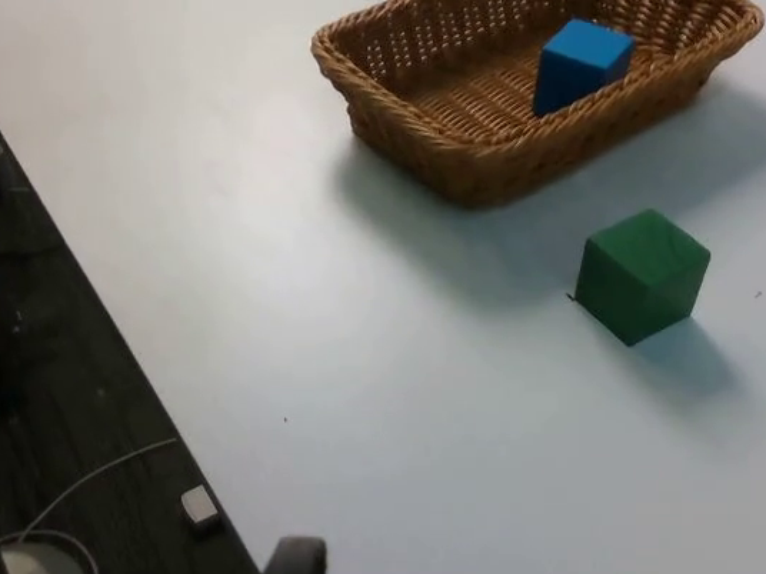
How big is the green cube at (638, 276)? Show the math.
Actual size ≈ 6.8 cm
Opposite edges: (600, 320), (681, 229)
Apparent size = √((681 - 600)² + (320 - 229)²) = 122 px
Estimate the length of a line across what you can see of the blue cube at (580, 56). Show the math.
Actual size ≈ 6.6 cm
Opposite edges: (538, 79), (624, 34)
Apparent size = √((624 - 538)² + (79 - 34)²) = 97 px
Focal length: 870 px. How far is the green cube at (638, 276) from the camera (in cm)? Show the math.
Distance = focal length × actual size / apparent size = 870 × 6.8 / 122 = 48.5 cm
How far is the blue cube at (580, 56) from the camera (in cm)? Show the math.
Distance = focal length × actual size / apparent size = 870 × 6.6 / 97 = 59.2 cm
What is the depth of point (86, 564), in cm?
134.9
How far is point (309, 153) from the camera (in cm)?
64.9
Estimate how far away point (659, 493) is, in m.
0.454
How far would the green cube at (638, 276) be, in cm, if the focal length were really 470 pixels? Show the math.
Distance = focal length × actual size / apparent size = 470 × 6.8 / 122 = 26.2 cm
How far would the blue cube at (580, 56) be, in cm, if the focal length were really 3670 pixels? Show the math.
Distance = focal length × actual size / apparent size = 3670 × 6.6 / 97 = 249.7 cm
